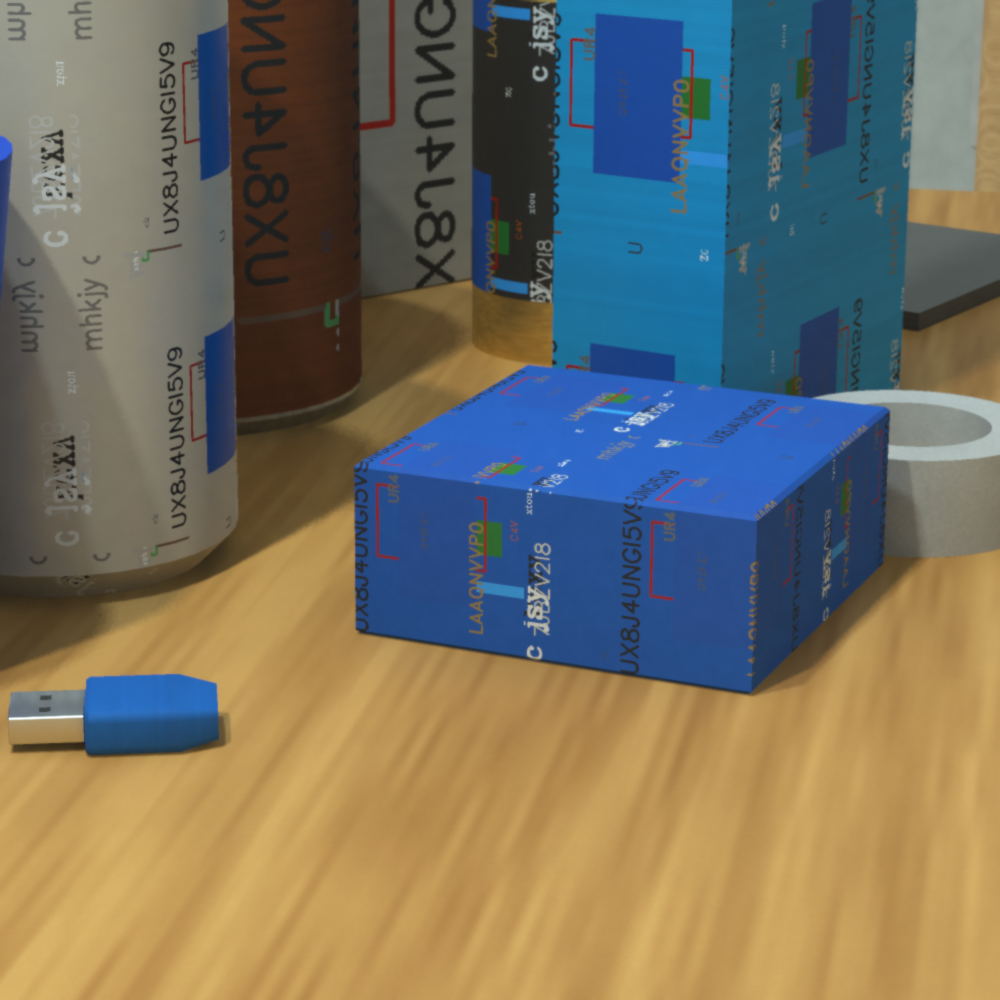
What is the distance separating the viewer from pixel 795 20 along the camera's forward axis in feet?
1.96

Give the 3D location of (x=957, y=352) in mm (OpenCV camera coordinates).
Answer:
(109, -35, 719)

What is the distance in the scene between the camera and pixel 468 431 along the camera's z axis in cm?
53.7

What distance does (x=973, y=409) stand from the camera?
599 millimetres

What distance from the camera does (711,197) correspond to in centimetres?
58.6

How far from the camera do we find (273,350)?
2.101ft

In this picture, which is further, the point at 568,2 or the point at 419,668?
the point at 568,2

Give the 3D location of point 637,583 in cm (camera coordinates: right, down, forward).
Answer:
(2.3, 1.4, 50.2)

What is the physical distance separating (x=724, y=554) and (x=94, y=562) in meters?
0.12

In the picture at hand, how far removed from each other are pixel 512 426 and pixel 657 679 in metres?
0.06

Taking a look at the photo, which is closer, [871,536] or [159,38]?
[159,38]

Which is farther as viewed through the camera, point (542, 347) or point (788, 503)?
point (542, 347)

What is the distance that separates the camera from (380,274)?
768mm

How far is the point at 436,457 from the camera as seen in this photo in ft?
1.71

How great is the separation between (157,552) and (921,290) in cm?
28.1

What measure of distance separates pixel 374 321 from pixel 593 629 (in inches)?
9.87

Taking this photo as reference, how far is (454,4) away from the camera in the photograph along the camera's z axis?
763mm
